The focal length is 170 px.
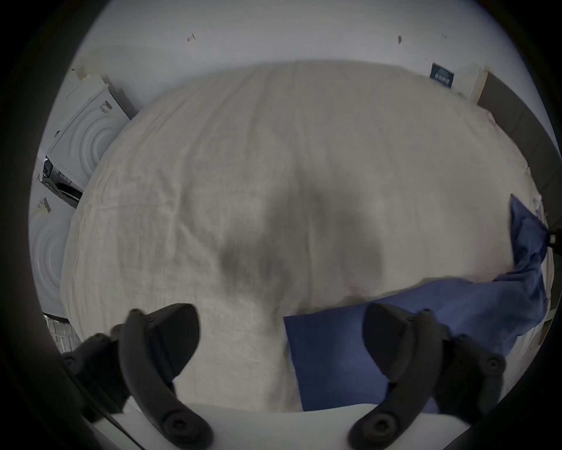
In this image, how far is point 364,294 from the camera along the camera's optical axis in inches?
5.09

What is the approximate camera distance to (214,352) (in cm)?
12.4

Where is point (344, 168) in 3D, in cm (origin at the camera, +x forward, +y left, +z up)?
(18.2, -7.6, 6.9)

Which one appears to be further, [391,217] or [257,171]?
[257,171]

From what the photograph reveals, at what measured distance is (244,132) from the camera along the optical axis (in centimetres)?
23.6

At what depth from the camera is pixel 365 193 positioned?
16.6 centimetres

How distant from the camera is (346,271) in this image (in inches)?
5.50

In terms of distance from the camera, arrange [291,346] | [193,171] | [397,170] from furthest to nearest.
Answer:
[193,171] > [397,170] > [291,346]

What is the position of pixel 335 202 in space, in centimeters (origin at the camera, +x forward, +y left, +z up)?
(16.6, -5.6, 2.4)

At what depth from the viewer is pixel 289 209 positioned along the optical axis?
17.0 centimetres

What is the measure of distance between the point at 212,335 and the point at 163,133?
0.447 meters

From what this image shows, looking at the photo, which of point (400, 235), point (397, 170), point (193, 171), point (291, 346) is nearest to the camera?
point (291, 346)

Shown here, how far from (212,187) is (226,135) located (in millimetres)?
109

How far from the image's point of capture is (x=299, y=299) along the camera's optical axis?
0.136 metres

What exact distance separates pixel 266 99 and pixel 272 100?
0.053 ft

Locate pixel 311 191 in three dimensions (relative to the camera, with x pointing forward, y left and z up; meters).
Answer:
(0.175, -0.032, 0.037)

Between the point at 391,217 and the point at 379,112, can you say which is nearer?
the point at 391,217

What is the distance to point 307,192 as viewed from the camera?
0.576ft

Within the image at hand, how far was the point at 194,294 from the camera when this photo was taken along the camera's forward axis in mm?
149

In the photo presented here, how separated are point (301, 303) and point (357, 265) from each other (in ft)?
0.200

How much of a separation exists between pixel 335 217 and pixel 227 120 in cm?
26.6

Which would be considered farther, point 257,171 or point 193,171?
point 193,171

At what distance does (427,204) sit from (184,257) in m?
0.296
